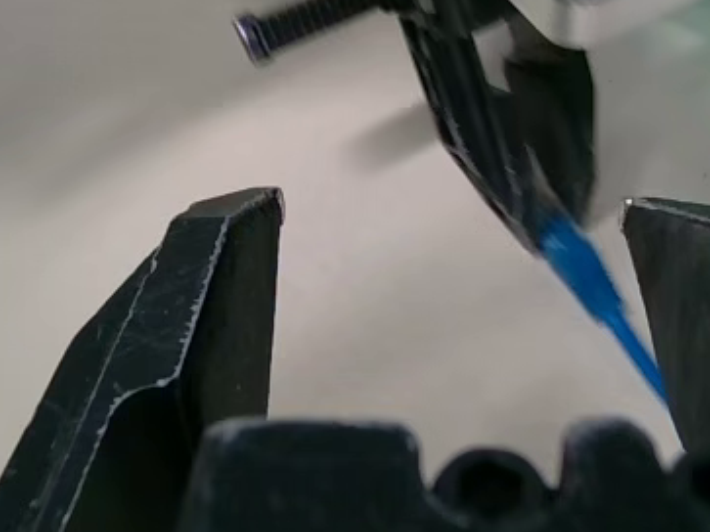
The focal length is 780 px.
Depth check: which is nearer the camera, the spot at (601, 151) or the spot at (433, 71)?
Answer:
The spot at (433, 71).
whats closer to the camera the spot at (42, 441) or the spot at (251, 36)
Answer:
The spot at (42, 441).
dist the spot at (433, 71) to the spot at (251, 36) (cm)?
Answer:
~4.7 centimetres.
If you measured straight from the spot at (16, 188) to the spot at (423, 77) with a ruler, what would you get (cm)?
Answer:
~13.6 centimetres.
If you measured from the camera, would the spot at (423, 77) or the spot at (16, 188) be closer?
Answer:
The spot at (423, 77).
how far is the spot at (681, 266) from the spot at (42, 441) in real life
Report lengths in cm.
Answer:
~7.0 centimetres.
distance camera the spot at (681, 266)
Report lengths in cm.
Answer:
~9.0 centimetres.
